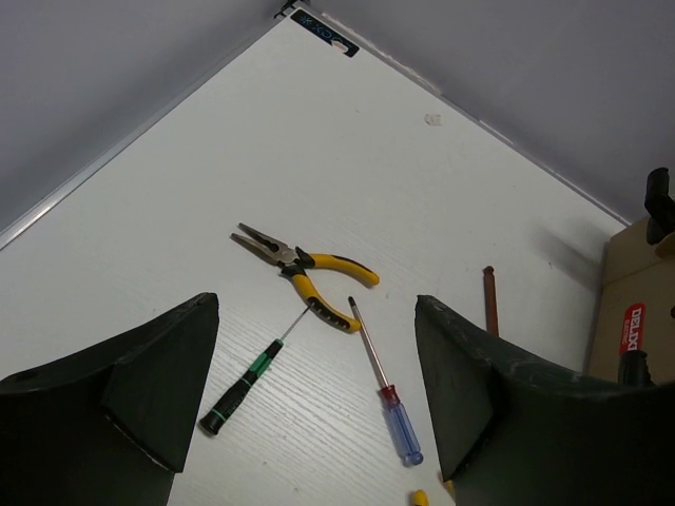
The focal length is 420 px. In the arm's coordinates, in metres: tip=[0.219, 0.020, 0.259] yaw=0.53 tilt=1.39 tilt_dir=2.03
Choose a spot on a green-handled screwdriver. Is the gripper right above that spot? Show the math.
Green-handled screwdriver: at (245, 382)
Going straight down, the gripper lands at: (226, 404)
Error right in the picture: about 0.014 m
Error up in the picture: about 0.020 m
Picture right, in the arm's axes = (cos(yaw), sin(yaw)) = (cos(0.53), sin(0.53)) = (0.863, 0.506)
Picture up, in the arm's axes = (-sin(yaw), cos(yaw)) = (-0.506, 0.863)
Move = error right * picture right + error up * picture up = 0.014 * (0.863, 0.506) + 0.020 * (-0.506, 0.863) = (0.002, 0.024) m
New position = tip + move = (0.219, 0.020) + (0.002, 0.024) = (0.221, 0.044) m
Length of the move = sqrt(0.002^2 + 0.024^2) = 0.024 m
Lined up (within 0.02 m)? 0.024 >= 0.02, so no
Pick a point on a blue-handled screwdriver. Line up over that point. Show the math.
Blue-handled screwdriver: at (399, 427)
Going straight down, the gripper lands at: (226, 404)
Error right in the picture: about 0.161 m
Error up in the picture: about -0.012 m
Picture right, in the arm's axes = (cos(yaw), sin(yaw)) = (cos(0.53), sin(0.53)) = (0.863, 0.506)
Picture up, in the arm's axes = (-sin(yaw), cos(yaw)) = (-0.506, 0.863)
Move = error right * picture right + error up * picture up = 0.161 * (0.863, 0.506) + (-0.012) * (-0.506, 0.863) = (0.145, 0.071) m
New position = tip + move = (0.219, 0.020) + (0.145, 0.071) = (0.364, 0.091) m
Length of the move = sqrt(0.145^2 + 0.071^2) = 0.161 m
Lined up before moving (within 0.02 m)? 0.161 >= 0.02, so no
